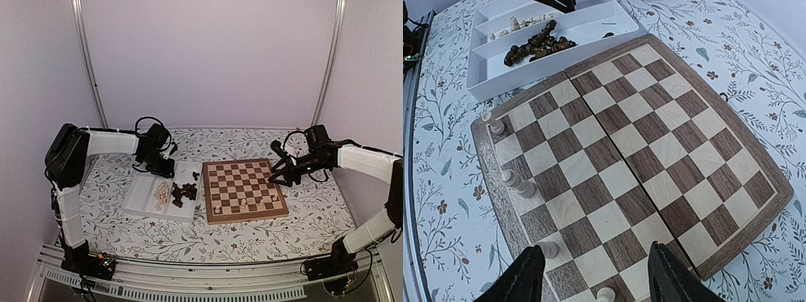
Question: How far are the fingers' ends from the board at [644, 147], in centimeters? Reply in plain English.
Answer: Around 15 cm, I'd say.

